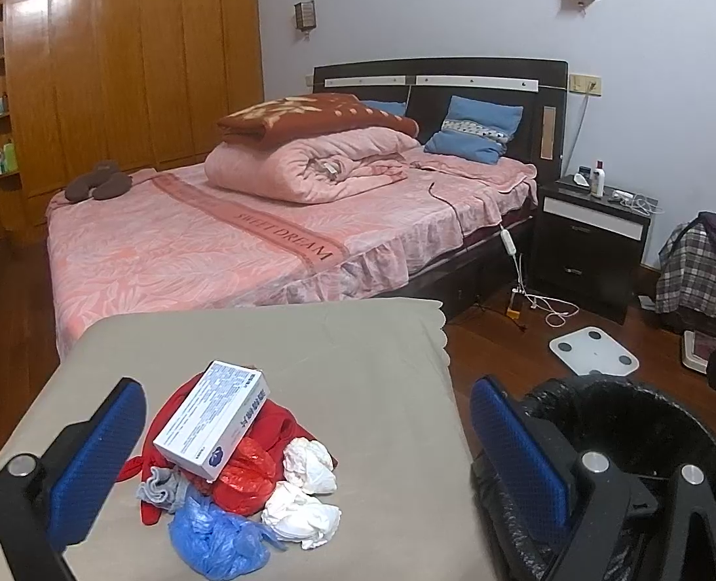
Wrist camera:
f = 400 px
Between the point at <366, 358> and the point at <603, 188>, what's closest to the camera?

The point at <366, 358> is closer.

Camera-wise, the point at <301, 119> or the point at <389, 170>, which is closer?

I'd say the point at <301, 119>.

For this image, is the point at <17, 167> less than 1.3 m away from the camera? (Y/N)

N.

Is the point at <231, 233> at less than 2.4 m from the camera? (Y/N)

Y.

